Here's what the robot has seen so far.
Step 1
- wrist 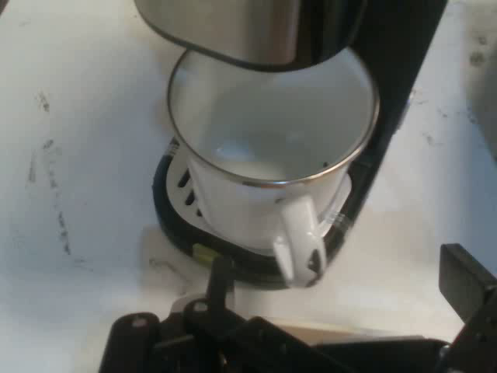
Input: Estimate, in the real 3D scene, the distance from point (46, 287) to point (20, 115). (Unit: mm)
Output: Roughly 121 millimeters
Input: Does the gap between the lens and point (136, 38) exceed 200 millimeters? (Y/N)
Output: Y
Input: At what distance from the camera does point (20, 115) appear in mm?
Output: Roughly 307 millimeters
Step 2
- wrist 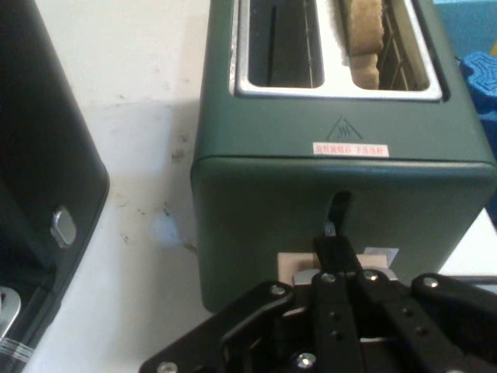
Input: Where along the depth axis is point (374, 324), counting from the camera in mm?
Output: Roughly 127 millimeters
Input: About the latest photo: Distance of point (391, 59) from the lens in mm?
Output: Roughly 258 millimeters
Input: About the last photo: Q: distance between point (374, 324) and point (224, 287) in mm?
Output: Roughly 152 millimeters
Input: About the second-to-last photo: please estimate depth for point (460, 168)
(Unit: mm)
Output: Roughly 295 millimeters
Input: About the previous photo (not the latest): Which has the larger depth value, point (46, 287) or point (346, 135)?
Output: Point (46, 287)
